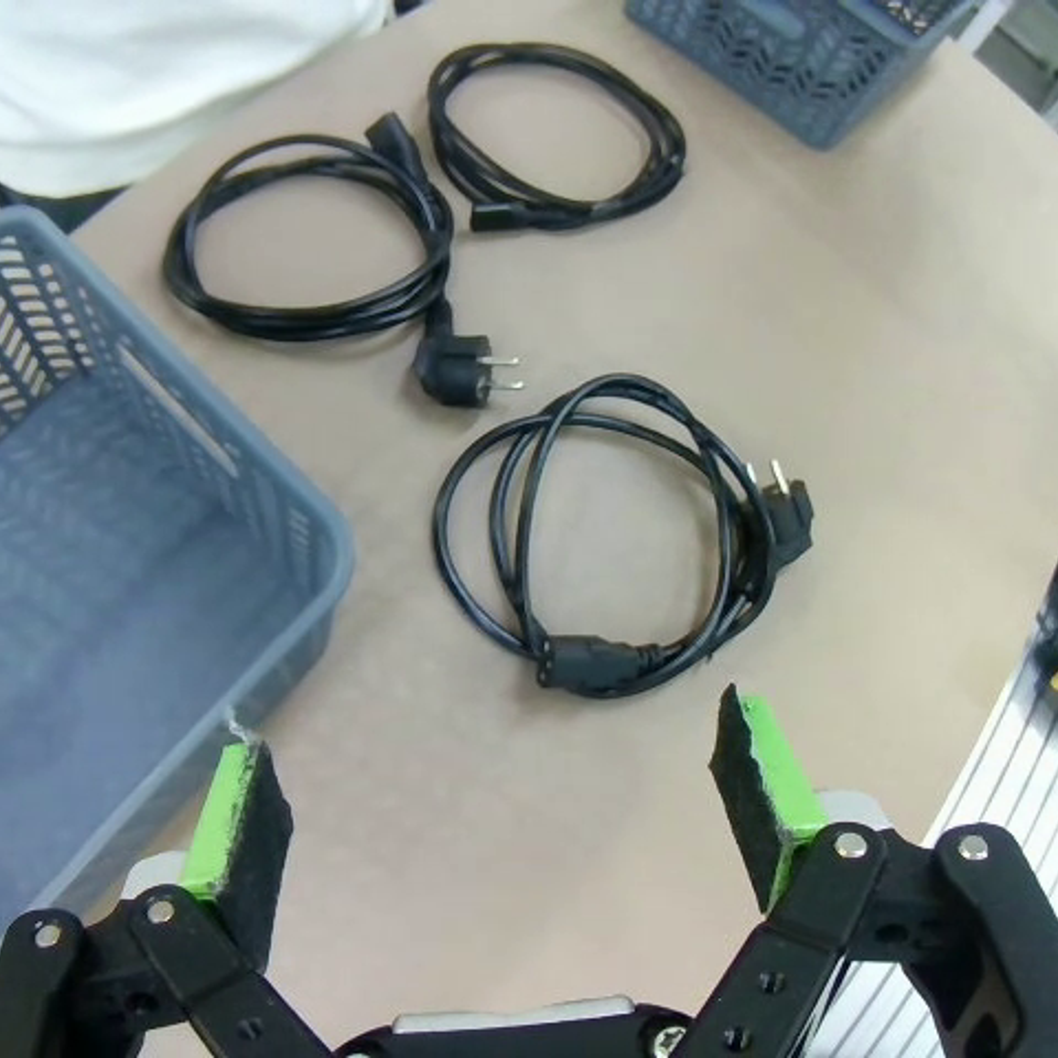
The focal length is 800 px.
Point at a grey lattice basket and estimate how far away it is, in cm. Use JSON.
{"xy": [816, 65], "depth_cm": 45.5}
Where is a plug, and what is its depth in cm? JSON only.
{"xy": [455, 364], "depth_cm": 38.5}
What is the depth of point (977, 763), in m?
0.56
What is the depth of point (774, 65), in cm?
48.0
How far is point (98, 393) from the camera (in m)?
0.37
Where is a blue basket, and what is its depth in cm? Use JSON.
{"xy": [42, 618], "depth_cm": 33.7}
